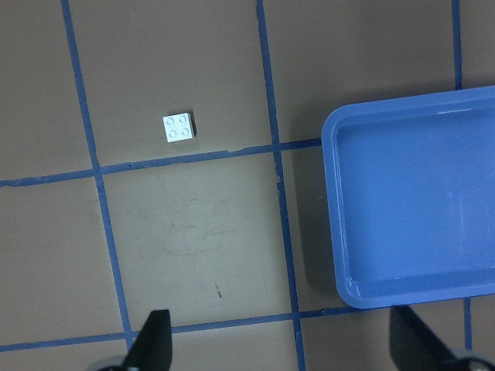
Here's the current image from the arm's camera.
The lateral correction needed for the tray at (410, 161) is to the right.
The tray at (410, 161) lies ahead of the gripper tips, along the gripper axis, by 320 millimetres.
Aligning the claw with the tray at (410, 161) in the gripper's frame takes 196 millimetres right and 55 millimetres up.
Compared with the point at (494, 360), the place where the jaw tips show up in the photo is higher.
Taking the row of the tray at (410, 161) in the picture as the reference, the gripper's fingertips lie below it.
